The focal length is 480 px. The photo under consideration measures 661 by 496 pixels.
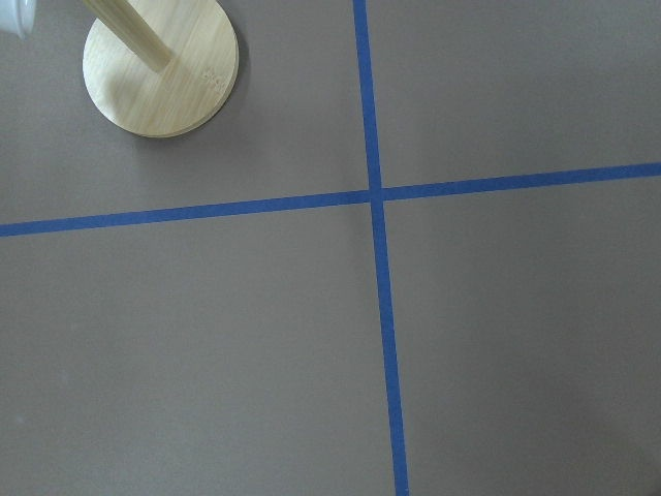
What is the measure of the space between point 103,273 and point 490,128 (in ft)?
1.083

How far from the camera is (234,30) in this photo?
0.393 meters

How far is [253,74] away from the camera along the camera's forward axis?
0.390 meters

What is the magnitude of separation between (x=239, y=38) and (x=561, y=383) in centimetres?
37.0

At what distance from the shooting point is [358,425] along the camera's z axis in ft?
1.217

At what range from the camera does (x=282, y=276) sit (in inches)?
15.01

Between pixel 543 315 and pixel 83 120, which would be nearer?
pixel 543 315

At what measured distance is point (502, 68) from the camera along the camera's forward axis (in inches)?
14.70

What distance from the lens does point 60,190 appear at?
0.400m

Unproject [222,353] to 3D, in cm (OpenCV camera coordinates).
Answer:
(-8.6, 8.2, 38.3)

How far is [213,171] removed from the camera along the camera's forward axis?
0.390 m

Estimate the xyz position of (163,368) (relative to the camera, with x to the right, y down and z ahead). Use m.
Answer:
(-0.135, 0.095, 0.386)

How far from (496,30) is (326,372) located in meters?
0.298

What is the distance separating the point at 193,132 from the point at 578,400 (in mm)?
364

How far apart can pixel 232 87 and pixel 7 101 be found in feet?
0.647

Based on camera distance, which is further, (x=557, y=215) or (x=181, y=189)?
(x=181, y=189)

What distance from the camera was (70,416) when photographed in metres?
0.391

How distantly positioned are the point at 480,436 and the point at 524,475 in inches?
1.66

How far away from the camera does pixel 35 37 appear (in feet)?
1.339

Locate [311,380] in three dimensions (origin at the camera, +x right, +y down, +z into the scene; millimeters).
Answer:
(-15, 102, 376)

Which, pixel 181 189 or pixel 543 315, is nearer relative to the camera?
pixel 543 315
